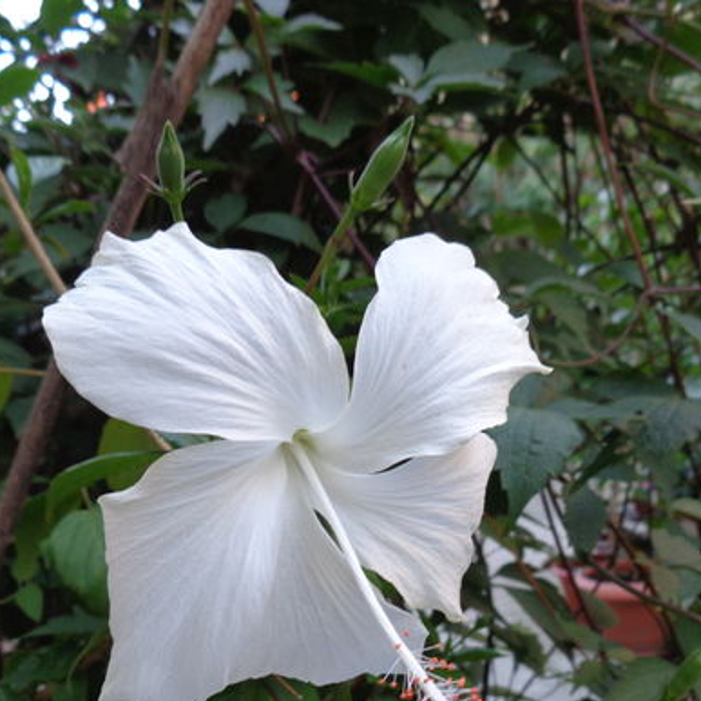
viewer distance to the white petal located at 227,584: 0.20 m
